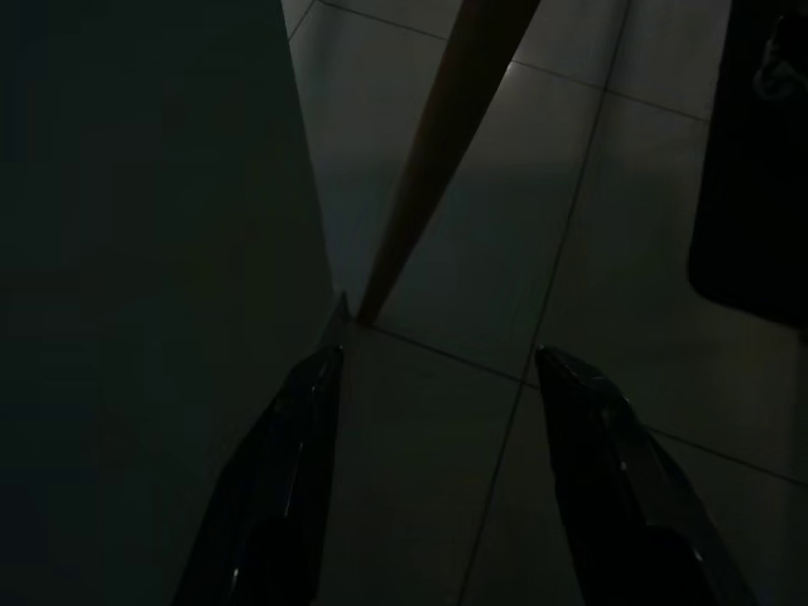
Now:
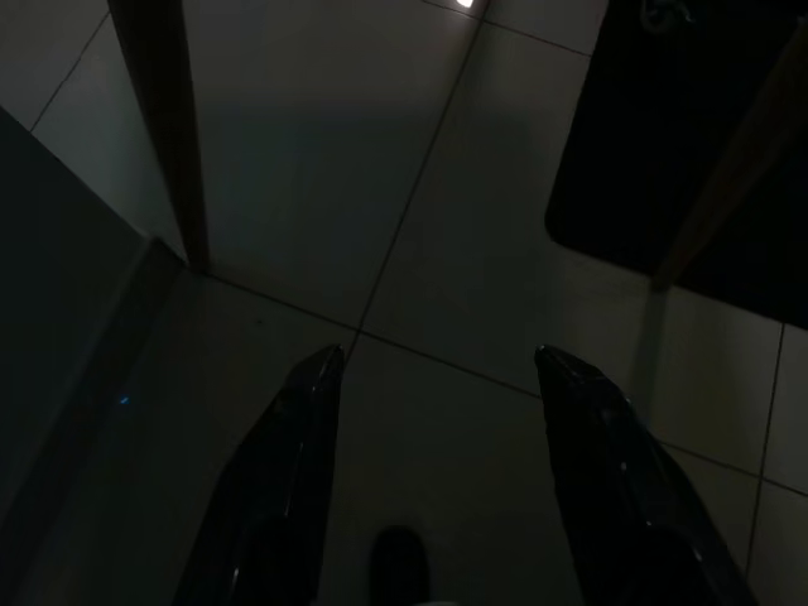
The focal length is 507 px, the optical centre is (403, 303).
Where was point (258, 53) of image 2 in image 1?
[400, 115]
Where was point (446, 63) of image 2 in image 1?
[576, 127]
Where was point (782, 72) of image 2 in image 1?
out of view
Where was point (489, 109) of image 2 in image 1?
[621, 169]
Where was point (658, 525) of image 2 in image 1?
on the gripper
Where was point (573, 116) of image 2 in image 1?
[700, 177]
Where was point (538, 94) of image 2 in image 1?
[665, 156]
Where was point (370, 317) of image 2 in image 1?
[533, 369]
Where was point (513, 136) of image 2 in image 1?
[646, 196]
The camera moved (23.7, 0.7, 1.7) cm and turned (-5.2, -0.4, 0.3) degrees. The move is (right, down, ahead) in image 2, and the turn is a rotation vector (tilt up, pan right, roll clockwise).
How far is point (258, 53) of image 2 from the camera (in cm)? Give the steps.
Same point in image 1: (400, 115)
Lens distortion: small
With the camera's turn undone = (400, 115) rotated by (5.2, 0.4, -0.3) degrees = (402, 61)
Shift in x = 402 - 258 = 144 px
Pixels from centre = 402 - 403 = -1 px
Depth = (focal length * move right - pixels from centre * move ahead) / shift = (507 * 23.7 - (-1) * 1.7) / 144 = (12015.9 - (-1.7)) / 144 = 12017.6 / 144 = 83.5 cm
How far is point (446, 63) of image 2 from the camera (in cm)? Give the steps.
Same point in image 1: (576, 127)
Lens distortion: small
With the camera's turn undone = (576, 127) rotated by (5.2, 0.4, -0.3) degrees = (585, 72)
Shift in x = 585 - 446 = 139 px
Pixels from centre = 585 - 403 = 182 px
Depth = (focal length * move right - pixels from centre * move ahead) / shift = (507 * 23.7 - 182 * 1.7) / 139 = (12015.9 - 309.4) / 139 = 11706.5 / 139 = 84.2 cm
